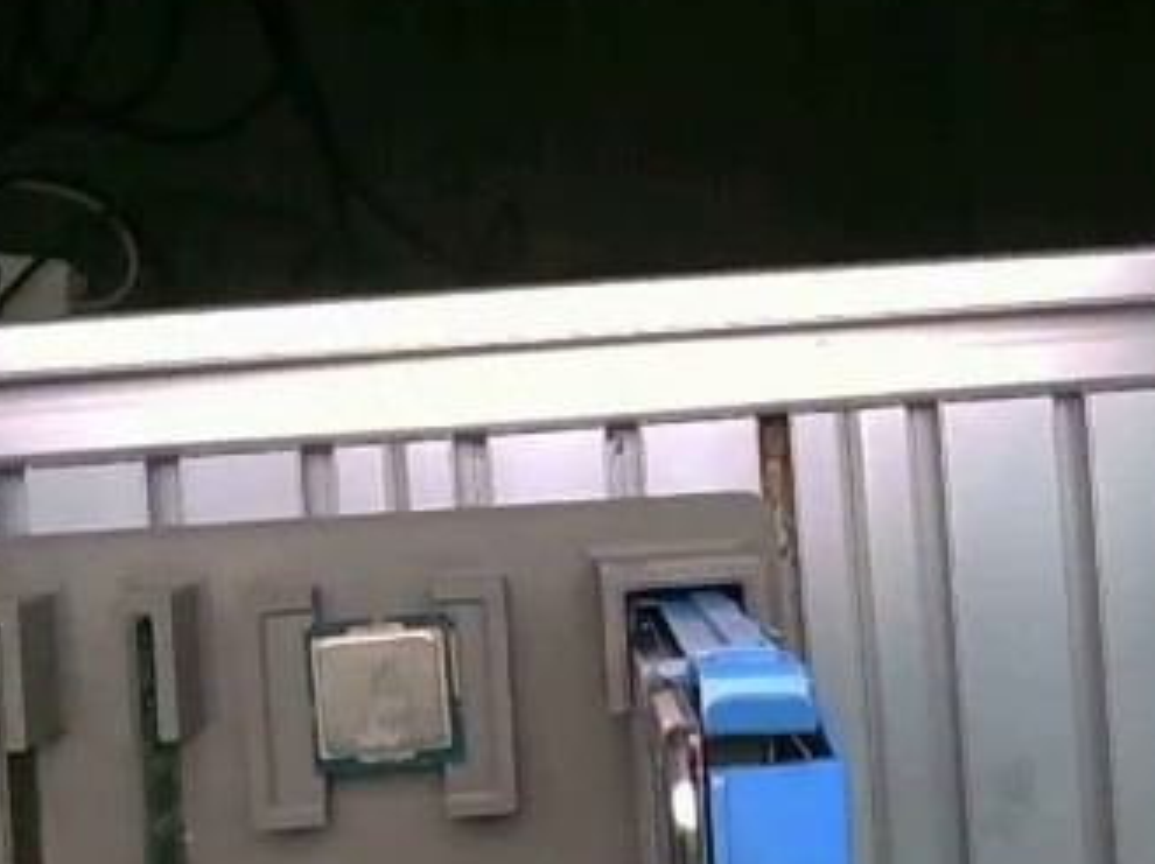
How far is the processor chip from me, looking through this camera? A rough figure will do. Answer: From the lens, the processor chip is about 34 cm away.
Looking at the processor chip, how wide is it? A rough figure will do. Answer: The true width of the processor chip is 3 cm.
